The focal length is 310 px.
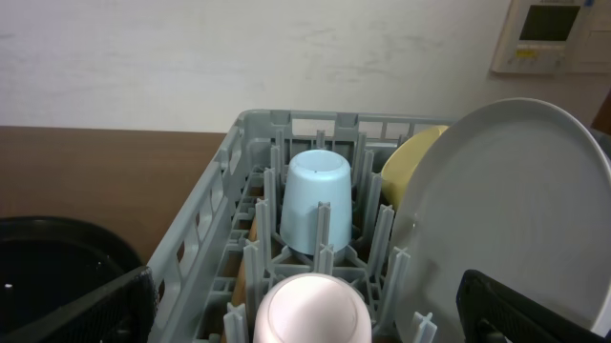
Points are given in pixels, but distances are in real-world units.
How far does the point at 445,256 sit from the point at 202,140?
1.590 feet

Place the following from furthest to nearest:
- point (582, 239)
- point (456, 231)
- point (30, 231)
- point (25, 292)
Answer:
point (30, 231)
point (25, 292)
point (456, 231)
point (582, 239)

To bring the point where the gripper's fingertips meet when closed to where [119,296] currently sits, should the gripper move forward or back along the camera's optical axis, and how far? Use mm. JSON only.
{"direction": "back", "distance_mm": 18}

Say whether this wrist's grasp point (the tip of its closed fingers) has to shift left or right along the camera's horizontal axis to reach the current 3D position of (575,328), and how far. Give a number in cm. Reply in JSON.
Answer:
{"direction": "right", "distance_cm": 5.4}

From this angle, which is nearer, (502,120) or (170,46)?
(502,120)

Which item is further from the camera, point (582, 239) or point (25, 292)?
point (25, 292)

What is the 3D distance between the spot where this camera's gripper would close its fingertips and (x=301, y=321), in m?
0.072

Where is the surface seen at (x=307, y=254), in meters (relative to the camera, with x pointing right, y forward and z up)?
(0.005, 0.313, -0.085)

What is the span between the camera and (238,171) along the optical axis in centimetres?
38.5

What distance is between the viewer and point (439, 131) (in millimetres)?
339

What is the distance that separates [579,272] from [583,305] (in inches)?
0.60

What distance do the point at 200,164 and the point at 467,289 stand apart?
480mm

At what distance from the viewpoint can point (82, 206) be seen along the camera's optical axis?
1.335 feet

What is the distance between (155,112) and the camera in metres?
0.612

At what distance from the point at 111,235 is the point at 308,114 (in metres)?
0.287

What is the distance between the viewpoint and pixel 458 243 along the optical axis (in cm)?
23.6

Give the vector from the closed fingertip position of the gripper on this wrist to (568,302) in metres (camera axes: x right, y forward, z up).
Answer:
(0.130, 0.055, -0.030)

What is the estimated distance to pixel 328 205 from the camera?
0.275 meters

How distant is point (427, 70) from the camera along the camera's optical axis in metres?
0.571

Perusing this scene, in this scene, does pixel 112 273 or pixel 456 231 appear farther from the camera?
pixel 112 273

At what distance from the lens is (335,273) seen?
0.985ft

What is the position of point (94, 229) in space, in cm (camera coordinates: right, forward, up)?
(-22.7, 33.4, -6.4)

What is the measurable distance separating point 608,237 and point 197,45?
0.584 metres

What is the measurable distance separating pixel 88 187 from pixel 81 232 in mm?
138

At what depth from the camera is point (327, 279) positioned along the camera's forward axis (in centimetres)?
17.1

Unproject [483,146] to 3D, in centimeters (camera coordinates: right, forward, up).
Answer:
(13.3, 22.6, 1.8)

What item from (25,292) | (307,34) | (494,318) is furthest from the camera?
(307,34)
